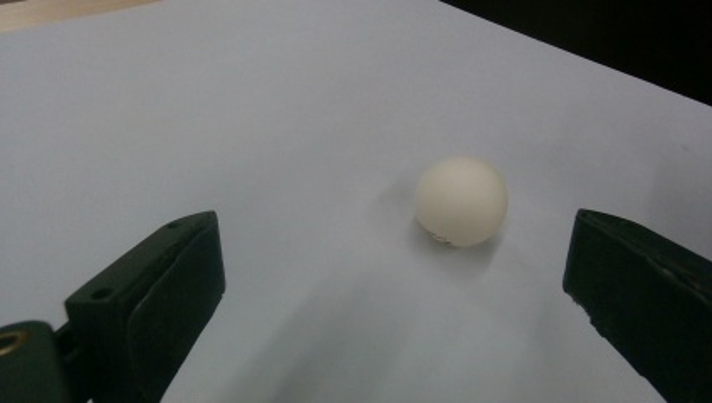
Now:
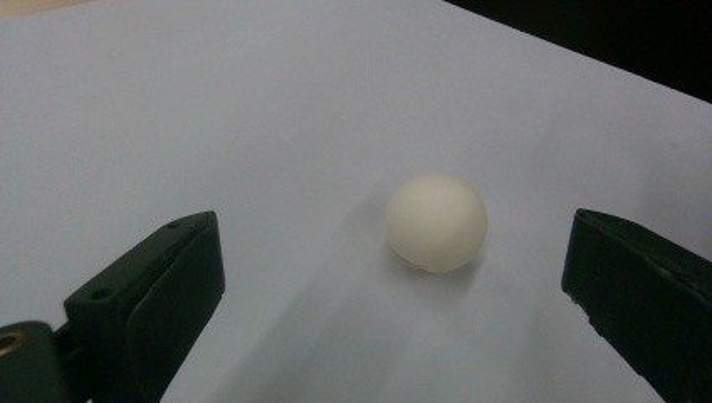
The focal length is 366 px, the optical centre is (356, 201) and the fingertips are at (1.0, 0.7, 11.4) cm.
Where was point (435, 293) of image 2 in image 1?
[458, 266]
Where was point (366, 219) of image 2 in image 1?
[390, 204]
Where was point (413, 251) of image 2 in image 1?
[441, 224]
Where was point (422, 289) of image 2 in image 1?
[445, 262]
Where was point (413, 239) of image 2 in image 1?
[441, 213]
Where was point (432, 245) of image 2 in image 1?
[458, 220]
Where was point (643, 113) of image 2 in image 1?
[653, 117]
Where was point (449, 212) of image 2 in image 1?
[474, 190]
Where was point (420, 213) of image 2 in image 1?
[448, 190]
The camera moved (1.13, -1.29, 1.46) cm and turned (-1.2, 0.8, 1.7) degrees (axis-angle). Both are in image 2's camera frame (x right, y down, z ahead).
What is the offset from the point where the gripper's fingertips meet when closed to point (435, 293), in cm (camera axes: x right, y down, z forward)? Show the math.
Same point in image 1: (458, 266)
Lens distortion: small
With the camera's turn undone = (458, 266) rotated by (1.2, -0.8, -1.7) degrees = (454, 255)
Shift in y = 255 - 293 = -38 px
Pixels from centre = 255 - 201 = 54 px
Depth = (focal length · move down - pixels from centre · move ahead) / shift = (366 · (-1.29) - 54 · 1.46) / (-38) = (-472.14 - 78.84) / (-38) = -550.98 / (-38) = 14.5 cm
Right of the camera = (x - centre x) · depth / focal length = (435 - 356) · 14.5 / 366 = 3.1 cm
Down from the camera = (y - centre y) · depth / focal length = (293 - 201) · 14.5 / 366 = 3.6 cm
From the fingertips = (right, down, depth) - fingertips = (3.1, 3.6, 14.5) - (1.0, 0.7, 11.4) = (2.1, 2.9, 3.1) cm
Between the fingers? no
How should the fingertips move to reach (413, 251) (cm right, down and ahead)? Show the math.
Same point in image 1: (441, 224)
Lens distortion: small
With the camera's turn undone = (441, 224) rotated by (1.2, -0.8, -1.7) degrees = (436, 214)
Shift in y = 214 - 251 = -37 px
Pixels from centre = 214 - 201 = 13 px
Depth = (focal length · move down - pixels from centre · move ahead) / shift = (366 · (-1.29) - 13 · 1.46) / (-37) = (-472.14 - 18.98) / (-37) = -491.12 / (-37) = 13.3 cm
Right of the camera = (x - centre x) · depth / focal length = (413 - 356) · 13.3 / 366 = 2.1 cm
Down from the camera = (y - centre y) · depth / focal length = (251 - 201) · 13.3 / 366 = 1.8 cm
From the fingertips = (right, down, depth) - fingertips = (2.1, 1.8, 13.3) - (1.0, 0.7, 11.4) = (1.1, 1.1, 1.9) cm
Between the fingers? no
